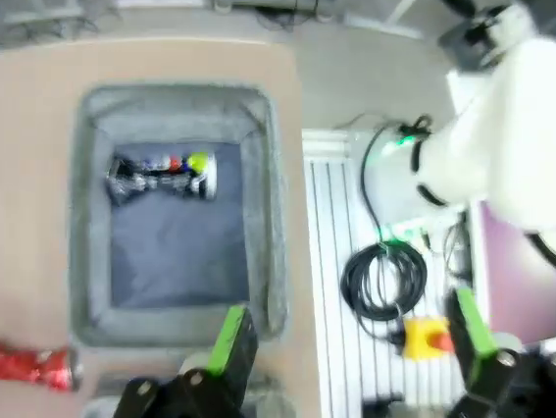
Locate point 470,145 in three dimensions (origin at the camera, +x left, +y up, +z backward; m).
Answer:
(-0.235, 0.078, -0.387)

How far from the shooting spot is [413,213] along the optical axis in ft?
1.773

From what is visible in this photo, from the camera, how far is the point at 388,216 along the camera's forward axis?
59.1 cm

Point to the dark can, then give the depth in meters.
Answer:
(164, 175), 0.378 meters

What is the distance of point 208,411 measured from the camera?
0.268 feet

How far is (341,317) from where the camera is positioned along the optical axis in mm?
585

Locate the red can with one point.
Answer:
(32, 364)

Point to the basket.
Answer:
[268, 217]

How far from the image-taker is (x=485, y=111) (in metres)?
0.349

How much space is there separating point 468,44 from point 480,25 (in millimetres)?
186

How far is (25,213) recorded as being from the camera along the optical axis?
368 millimetres

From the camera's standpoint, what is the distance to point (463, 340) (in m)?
0.108

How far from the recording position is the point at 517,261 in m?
0.611

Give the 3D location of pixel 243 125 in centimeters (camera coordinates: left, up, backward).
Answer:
(4.3, 10.4, -43.3)

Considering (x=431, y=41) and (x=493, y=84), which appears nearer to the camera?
(x=493, y=84)

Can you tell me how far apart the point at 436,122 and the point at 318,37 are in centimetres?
71.1

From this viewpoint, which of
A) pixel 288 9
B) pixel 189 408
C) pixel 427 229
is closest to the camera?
pixel 189 408

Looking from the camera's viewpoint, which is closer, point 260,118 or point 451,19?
point 260,118

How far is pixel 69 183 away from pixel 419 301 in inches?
22.58

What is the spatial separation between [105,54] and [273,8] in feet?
4.327
